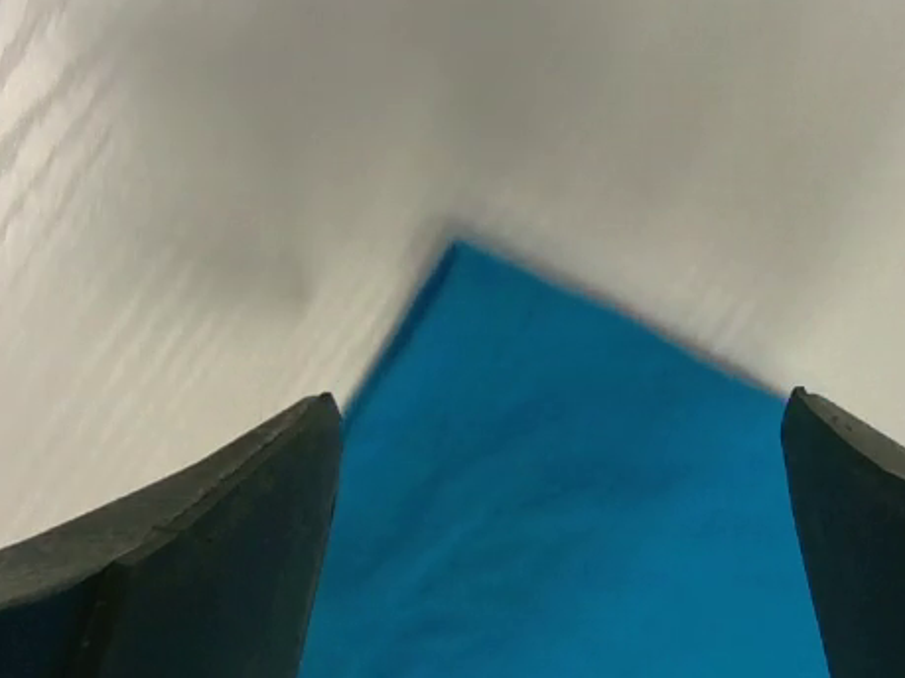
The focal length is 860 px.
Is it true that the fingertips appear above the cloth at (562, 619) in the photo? yep
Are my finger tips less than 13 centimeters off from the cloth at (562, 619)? yep
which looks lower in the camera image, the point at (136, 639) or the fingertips the point at (136, 639)
